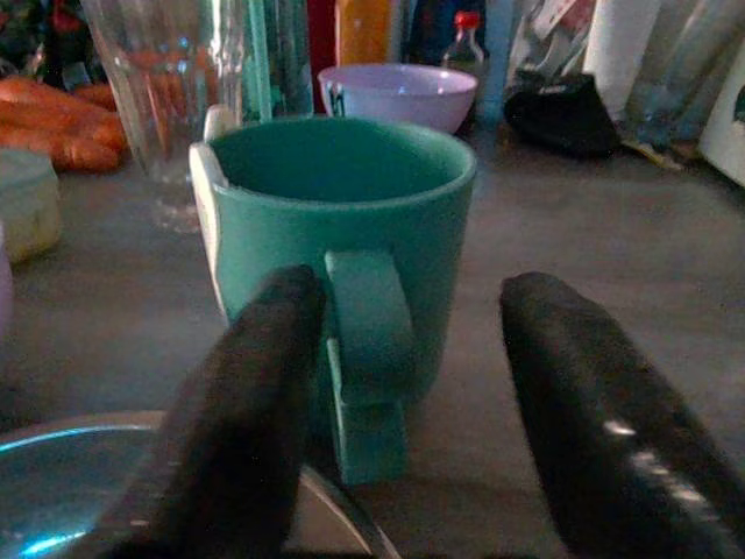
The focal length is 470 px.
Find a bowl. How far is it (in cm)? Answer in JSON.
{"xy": [427, 96], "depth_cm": 37.1}
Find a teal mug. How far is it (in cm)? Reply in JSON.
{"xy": [355, 218], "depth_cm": 11.4}
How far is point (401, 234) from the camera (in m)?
0.117
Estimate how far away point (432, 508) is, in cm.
13.5
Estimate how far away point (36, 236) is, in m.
0.247
